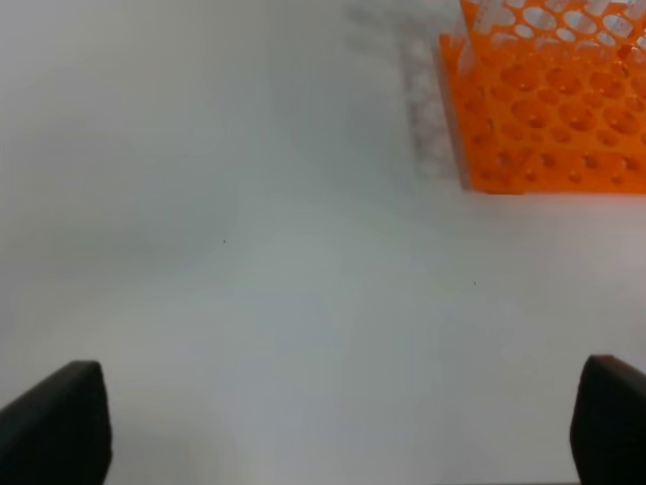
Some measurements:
Input: If I'm looking through this camera, how far away is the spot at pixel (239, 245)? Report lengths in cm.
Output: about 42.4 cm
Input: Does the spot at pixel (528, 178) sit beyond the 70 cm mark from the camera?
Output: no
Input: From the spot at pixel (367, 419), how far is the spot at pixel (51, 71)? Report lengths in cm.
Output: about 34.0 cm
Input: From the spot at pixel (631, 118), how far is the spot at pixel (582, 363)? Report lengths in cm.
Output: about 20.4 cm
Input: camera to the spot at pixel (367, 419) longer than camera to the spot at pixel (51, 71)?
Output: no
Input: what depth is the spot at pixel (582, 363) at
Report lengths in cm.
Output: about 42.5 cm
Input: Camera-to-spot at pixel (477, 111) range? Report lengths in cm.
Output: about 49.4 cm
